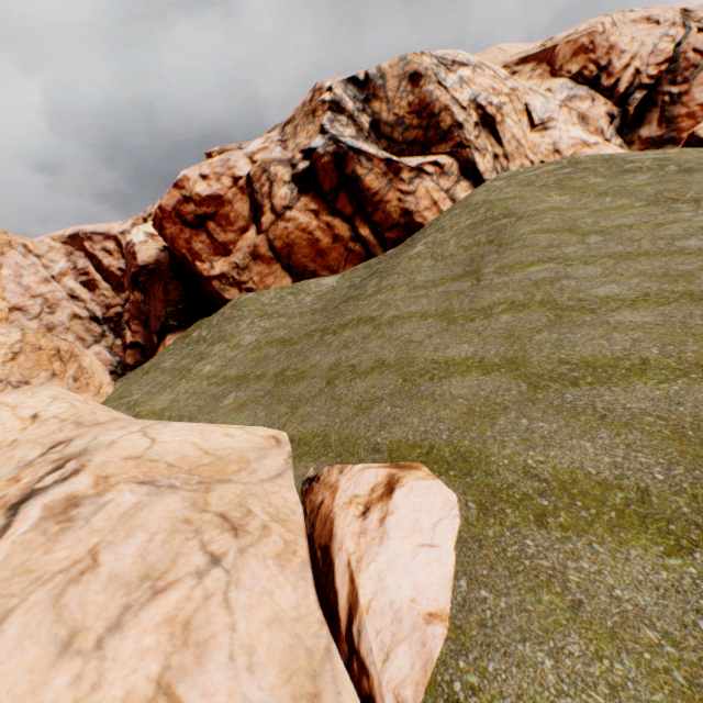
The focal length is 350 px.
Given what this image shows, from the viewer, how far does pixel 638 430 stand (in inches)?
206

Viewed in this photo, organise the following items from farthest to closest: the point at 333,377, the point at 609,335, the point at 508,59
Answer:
the point at 508,59 > the point at 333,377 > the point at 609,335

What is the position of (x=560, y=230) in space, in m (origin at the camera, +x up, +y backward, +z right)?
(4.90, -14.20, 8.46)

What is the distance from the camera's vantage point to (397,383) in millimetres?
9102

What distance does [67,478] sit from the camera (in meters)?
6.72

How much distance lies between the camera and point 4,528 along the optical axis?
5707mm

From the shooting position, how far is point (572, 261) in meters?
11.5

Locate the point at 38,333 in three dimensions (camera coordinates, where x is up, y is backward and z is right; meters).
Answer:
(1.09, -21.16, -18.81)

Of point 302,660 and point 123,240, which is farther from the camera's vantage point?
point 123,240

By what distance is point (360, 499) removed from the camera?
553 centimetres

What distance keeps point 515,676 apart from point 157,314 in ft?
119

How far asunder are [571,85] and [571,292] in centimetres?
3992

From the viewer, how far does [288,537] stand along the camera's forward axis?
237 inches

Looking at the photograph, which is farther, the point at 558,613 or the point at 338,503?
the point at 338,503

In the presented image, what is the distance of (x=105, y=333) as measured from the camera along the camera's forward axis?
1869 inches

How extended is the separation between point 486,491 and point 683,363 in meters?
4.30

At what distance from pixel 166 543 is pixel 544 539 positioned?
17.6ft

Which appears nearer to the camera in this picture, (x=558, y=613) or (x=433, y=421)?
(x=558, y=613)

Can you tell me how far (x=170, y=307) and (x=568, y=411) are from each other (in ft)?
109

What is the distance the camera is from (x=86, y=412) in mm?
12977

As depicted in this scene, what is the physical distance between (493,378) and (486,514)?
138 inches

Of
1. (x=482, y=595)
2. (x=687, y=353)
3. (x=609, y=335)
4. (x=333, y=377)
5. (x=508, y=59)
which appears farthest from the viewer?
(x=508, y=59)

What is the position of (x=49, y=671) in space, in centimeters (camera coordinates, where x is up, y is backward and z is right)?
(-348, -382, -328)
